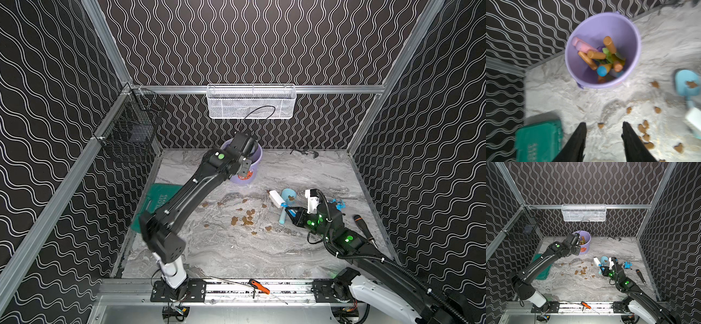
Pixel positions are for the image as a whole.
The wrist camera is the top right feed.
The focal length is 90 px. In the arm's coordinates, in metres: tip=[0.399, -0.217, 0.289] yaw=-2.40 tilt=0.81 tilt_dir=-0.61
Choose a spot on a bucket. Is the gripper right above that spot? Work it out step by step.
Bucket: pixel (604, 27)
Spot straight below the gripper: (621, 113)
Gap right in the image ≈ -0.032 m
Gap up in the image ≈ 0.252 m
Image right, in the arm's axes = (cos(yaw), sin(yaw)) = (cos(-2.40), sin(-2.40)) = (-0.737, -0.675)
Image up, in the arm's axes = (-sin(yaw), cos(yaw)) = (0.675, -0.737)
Move = gap right × image right + gap up × image up = -0.032 × (-0.737, -0.675) + 0.252 × (0.675, -0.737) = (0.194, -0.164) m
New position = tip + move = (0.399, -0.217) + (0.194, -0.164) = (0.593, -0.381) m
Distance to move = √(0.194² + (-0.164)²) = 0.254 m
Lined up (within 0.02 m)? 0.254 ≥ 0.02, so no
